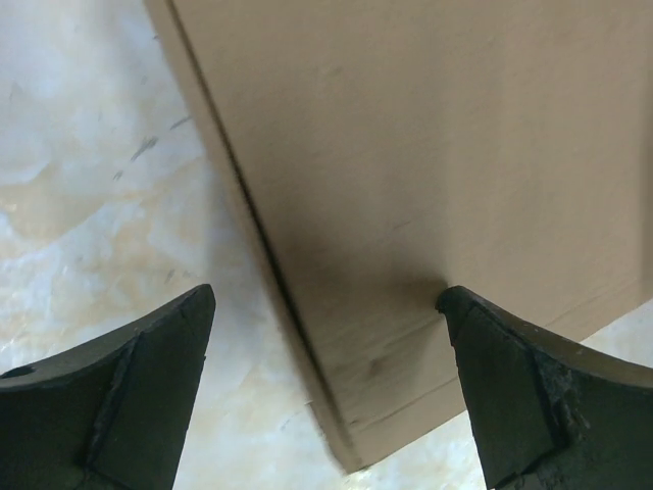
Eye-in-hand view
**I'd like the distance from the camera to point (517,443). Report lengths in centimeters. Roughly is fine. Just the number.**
9

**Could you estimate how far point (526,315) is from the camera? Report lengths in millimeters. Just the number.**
163

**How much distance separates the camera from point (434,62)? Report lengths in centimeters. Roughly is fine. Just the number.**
14

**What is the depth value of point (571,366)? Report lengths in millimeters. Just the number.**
75

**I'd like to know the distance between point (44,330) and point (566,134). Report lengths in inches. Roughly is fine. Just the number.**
9

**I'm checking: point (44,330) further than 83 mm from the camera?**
Yes

